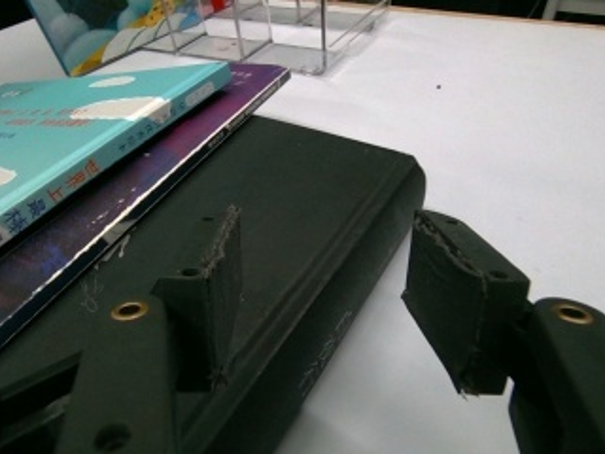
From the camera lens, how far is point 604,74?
299mm

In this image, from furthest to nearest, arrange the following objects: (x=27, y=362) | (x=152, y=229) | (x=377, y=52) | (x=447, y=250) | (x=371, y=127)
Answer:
1. (x=377, y=52)
2. (x=371, y=127)
3. (x=152, y=229)
4. (x=27, y=362)
5. (x=447, y=250)

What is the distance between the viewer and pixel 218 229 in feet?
0.301

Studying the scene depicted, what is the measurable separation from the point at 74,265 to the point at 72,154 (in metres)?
0.051

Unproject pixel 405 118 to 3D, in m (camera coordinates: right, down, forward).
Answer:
(0.069, -0.073, 0.276)

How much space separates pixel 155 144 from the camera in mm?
186

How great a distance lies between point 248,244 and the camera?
0.148 meters

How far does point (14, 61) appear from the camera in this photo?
0.414m

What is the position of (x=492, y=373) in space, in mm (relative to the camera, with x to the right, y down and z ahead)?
(34, 26, 75)

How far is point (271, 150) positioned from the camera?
190mm

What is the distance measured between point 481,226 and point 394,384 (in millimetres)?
94

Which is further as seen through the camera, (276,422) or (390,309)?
(390,309)

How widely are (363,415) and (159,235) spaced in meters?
0.098

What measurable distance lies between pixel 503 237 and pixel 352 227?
8.7cm

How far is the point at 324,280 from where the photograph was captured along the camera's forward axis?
135mm

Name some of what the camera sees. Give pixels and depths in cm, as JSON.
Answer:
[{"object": "black notebook", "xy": [290, 218], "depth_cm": 15.7}, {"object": "purple book", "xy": [82, 235], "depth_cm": 14.6}]

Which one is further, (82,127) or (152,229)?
(82,127)

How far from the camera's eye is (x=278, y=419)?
12.2cm
